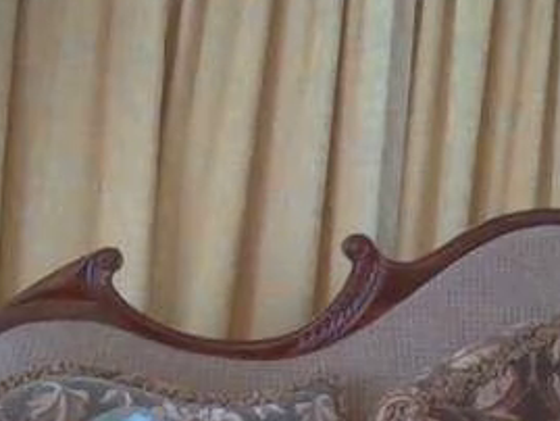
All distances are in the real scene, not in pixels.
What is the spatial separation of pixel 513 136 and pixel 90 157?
125.3 centimetres

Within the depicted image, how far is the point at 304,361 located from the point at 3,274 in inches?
37.29

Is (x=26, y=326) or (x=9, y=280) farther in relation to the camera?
(x=9, y=280)

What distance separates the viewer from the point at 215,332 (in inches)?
92.16

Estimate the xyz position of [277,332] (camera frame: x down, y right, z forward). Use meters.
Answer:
(0.354, -0.005, 2.360)

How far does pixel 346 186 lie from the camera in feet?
7.852

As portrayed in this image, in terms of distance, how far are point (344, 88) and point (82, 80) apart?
725 mm

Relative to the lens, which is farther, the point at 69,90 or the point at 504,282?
the point at 69,90

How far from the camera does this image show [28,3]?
7.532 ft

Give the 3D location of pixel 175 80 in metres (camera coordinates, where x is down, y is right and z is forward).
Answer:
(-0.352, -0.283, 2.349)

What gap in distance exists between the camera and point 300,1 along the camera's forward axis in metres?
2.404

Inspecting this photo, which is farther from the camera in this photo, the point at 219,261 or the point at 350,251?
the point at 219,261

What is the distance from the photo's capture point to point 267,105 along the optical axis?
2394 mm

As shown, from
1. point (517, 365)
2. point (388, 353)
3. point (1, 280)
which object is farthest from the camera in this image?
point (1, 280)

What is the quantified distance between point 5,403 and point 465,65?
1630 mm

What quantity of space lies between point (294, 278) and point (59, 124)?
768 mm

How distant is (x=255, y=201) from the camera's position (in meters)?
2.387

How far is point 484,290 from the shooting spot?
1.865 metres

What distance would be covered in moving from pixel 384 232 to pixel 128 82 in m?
0.821

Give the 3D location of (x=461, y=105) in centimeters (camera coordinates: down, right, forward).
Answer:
(-30.9, 54.0, 247.1)

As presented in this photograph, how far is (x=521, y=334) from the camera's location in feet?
5.524

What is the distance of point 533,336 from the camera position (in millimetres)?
1670

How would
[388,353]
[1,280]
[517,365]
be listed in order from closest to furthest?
[517,365] → [388,353] → [1,280]
